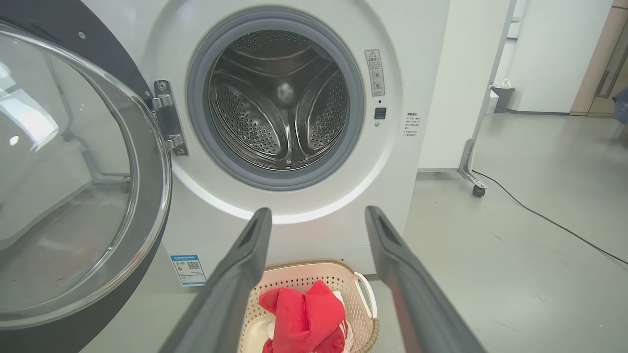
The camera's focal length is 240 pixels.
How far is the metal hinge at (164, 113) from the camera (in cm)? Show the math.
True span ≈ 13.5 cm
Edges: (156, 81), (176, 155)
Span in pixels = √((176 - 156)² + (155 - 81)²) = 77 px
Depth = focal length · true span / span in pixels = 240 · 13.5 / 77 = 42.1 cm
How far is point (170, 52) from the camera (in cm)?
38.8
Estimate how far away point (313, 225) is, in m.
0.574
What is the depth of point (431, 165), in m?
1.233
